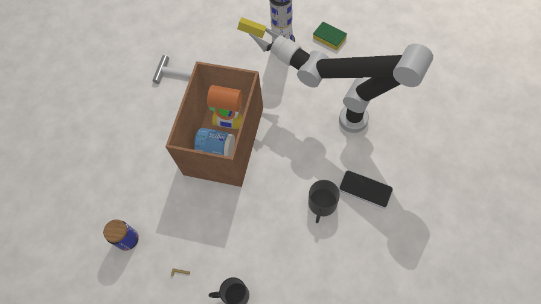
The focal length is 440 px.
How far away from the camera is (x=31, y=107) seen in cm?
159.6

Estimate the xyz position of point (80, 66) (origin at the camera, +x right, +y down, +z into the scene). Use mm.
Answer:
(-716, -321, 1659)

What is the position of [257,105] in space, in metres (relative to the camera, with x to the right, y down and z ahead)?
(-0.042, -0.150, 1.429)

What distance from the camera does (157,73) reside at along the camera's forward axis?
5.236ft

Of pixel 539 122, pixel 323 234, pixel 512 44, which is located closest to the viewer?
pixel 323 234

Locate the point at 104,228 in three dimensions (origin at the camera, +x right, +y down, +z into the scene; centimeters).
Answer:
(-47.8, 22.2, 127.3)

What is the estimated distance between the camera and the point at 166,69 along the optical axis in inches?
63.10

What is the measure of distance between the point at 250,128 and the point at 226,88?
0.151 metres

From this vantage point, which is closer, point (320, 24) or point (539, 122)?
point (539, 122)

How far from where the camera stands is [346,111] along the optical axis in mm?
1446

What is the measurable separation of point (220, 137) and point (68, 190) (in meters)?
0.537

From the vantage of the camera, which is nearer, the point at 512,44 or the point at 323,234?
the point at 323,234

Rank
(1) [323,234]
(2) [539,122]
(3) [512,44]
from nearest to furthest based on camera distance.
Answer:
(1) [323,234] → (2) [539,122] → (3) [512,44]

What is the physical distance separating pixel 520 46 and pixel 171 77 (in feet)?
4.170

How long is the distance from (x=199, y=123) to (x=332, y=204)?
51.8 cm

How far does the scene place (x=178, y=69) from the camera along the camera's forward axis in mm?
1603

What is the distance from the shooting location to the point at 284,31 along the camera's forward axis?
1.517m

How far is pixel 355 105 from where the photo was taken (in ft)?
4.398

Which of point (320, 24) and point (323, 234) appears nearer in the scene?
point (323, 234)

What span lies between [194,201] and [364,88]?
63.4 centimetres

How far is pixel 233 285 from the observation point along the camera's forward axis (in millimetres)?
1294

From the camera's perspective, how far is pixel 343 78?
1.576 meters

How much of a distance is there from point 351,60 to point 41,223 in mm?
1083
